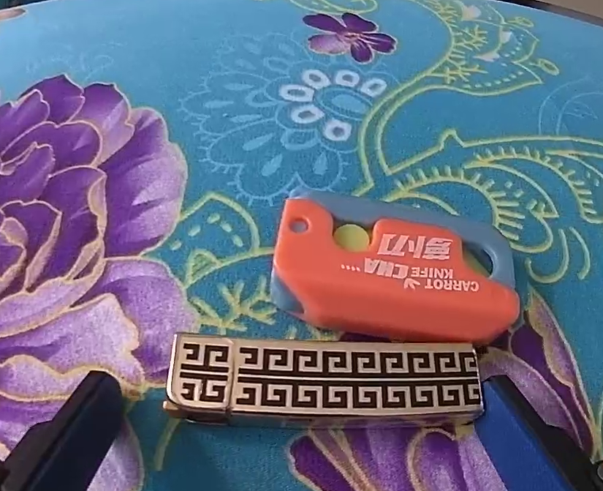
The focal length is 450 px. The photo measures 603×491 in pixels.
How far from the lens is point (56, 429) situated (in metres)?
0.080

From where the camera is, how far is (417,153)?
16.4 centimetres

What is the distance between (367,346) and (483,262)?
43 millimetres

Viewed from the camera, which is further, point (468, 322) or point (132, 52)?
point (132, 52)

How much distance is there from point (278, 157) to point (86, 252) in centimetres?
7.5

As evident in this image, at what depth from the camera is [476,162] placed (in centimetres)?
16.3

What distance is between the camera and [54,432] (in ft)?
0.258

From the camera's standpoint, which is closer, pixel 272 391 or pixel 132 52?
pixel 272 391

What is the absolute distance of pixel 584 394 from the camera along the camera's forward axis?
0.379ft

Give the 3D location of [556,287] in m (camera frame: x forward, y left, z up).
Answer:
(0.136, -0.088, -0.014)

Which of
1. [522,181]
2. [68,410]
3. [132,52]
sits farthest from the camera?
[132,52]

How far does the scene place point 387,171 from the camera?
6.24 inches

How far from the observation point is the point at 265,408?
0.331 ft

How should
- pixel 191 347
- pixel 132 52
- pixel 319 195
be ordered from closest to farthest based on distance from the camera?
pixel 191 347, pixel 319 195, pixel 132 52

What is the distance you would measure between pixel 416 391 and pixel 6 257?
0.460ft

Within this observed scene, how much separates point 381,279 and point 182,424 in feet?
0.211

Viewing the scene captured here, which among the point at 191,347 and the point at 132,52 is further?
the point at 132,52

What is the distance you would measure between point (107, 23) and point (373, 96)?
0.535 feet

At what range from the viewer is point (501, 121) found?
0.581 feet

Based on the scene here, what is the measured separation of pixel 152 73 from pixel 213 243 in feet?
0.332

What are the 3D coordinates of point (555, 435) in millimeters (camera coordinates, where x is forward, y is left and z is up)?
(80, -55, -41)

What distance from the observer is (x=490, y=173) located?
0.528 feet

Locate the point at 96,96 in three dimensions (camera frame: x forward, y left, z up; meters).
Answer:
(0.181, 0.093, 0.068)
